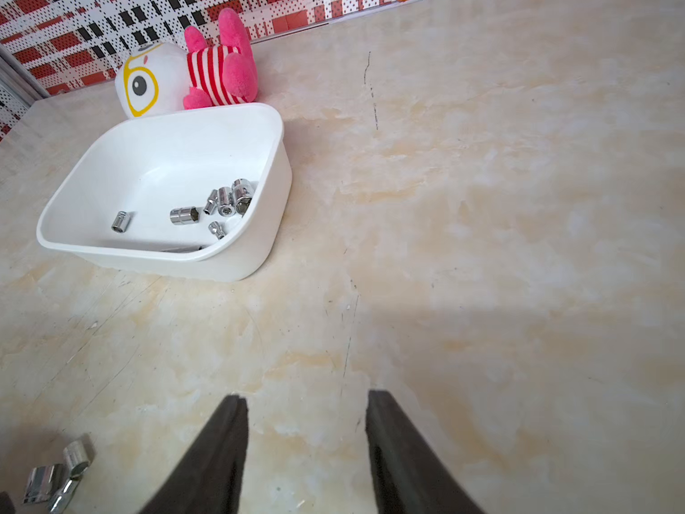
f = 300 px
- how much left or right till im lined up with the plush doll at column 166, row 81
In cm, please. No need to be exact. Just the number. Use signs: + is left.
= 17
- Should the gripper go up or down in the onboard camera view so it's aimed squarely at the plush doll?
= up
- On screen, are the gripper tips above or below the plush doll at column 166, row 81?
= below
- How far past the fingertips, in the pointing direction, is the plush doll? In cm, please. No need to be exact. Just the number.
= 36
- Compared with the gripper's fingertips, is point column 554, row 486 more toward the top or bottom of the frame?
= bottom
